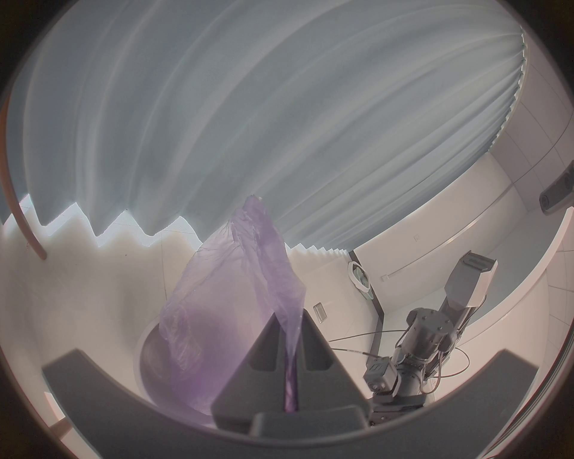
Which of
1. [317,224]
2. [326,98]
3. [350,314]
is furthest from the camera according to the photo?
[350,314]

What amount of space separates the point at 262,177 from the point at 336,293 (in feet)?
3.766

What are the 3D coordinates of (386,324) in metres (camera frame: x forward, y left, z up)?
(1.424, -1.129, -1.076)

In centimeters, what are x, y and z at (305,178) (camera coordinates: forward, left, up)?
(51.2, -5.9, 17.8)

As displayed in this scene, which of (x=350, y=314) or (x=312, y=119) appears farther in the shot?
(x=350, y=314)

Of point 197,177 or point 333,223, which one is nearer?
point 197,177

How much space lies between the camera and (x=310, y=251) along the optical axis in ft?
4.129

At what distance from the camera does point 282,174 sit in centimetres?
51.0

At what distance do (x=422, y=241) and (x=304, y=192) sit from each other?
1925mm

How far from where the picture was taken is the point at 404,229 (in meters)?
1.679

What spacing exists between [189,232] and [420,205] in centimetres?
222.2

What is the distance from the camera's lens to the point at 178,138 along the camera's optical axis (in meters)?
0.204

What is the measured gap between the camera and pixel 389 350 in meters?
0.943

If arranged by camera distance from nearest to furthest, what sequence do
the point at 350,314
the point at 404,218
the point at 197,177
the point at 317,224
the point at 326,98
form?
1. the point at 326,98
2. the point at 197,177
3. the point at 317,224
4. the point at 350,314
5. the point at 404,218

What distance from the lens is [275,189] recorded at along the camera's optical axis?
541mm

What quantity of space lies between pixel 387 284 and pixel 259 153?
214.2 cm

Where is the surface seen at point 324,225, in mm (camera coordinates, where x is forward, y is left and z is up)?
(872, -208, 26)

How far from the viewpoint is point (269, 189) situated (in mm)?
542

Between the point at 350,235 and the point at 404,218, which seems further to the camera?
the point at 404,218

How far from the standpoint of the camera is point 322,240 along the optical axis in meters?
1.191

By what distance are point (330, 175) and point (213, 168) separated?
36.2 cm

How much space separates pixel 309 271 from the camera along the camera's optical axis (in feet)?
3.490

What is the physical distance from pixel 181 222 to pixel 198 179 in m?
0.210
